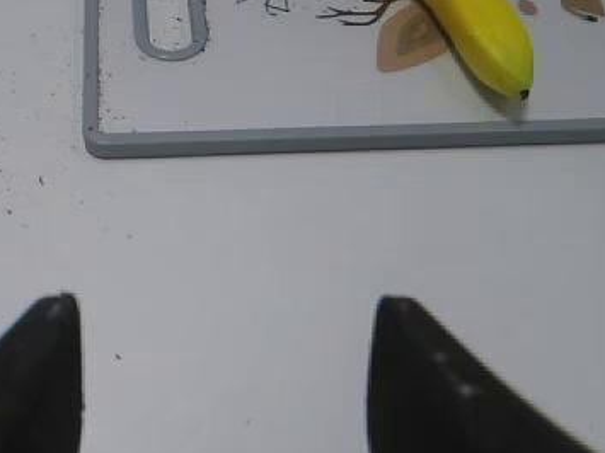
How far are the point at (2, 183) and the point at (370, 46) from each other, in metres? A rough figure will do. Digits only.
0.21

Q: distance between the point at (564, 171) and the point at (495, 348), in metres? A rough figure will do. Digits only.
0.11

Report the depth value at the point at (368, 17). In metres, please. A rough figure will do. Digits only.
0.47

